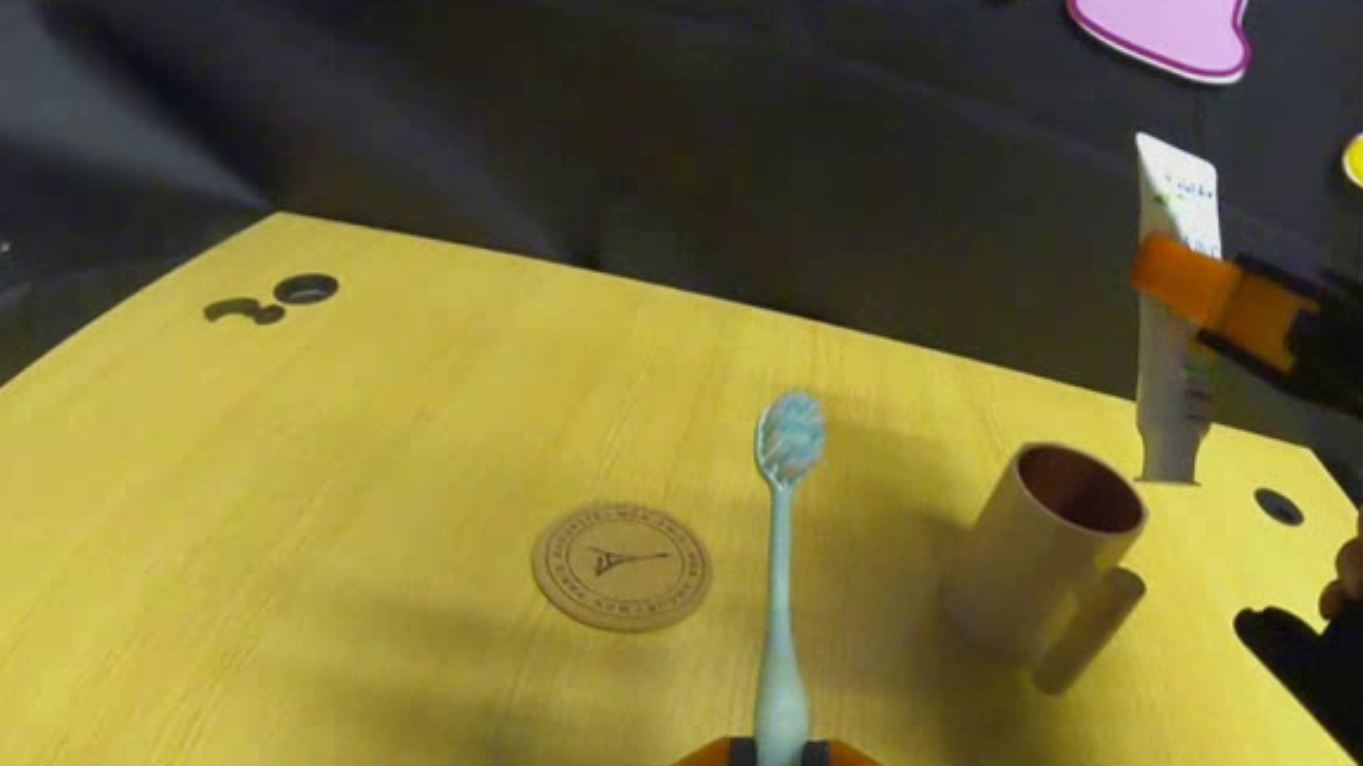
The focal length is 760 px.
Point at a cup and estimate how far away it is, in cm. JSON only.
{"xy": [1039, 558], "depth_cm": 33.5}
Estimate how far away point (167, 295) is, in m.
0.442
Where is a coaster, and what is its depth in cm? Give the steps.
Position in the image: (622, 565)
Edges: (531, 559), (713, 574)
Size in the image = sqrt((713 - 531)^2 + (574 - 559)^2) = 183 px
Real size: about 9.1 cm
Distance = focal length * real size / size in the image = 760 * 9.1 / 183 = 37.8 cm
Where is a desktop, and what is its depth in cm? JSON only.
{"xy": [221, 594], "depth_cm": 27.2}
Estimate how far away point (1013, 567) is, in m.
0.346
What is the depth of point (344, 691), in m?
0.258
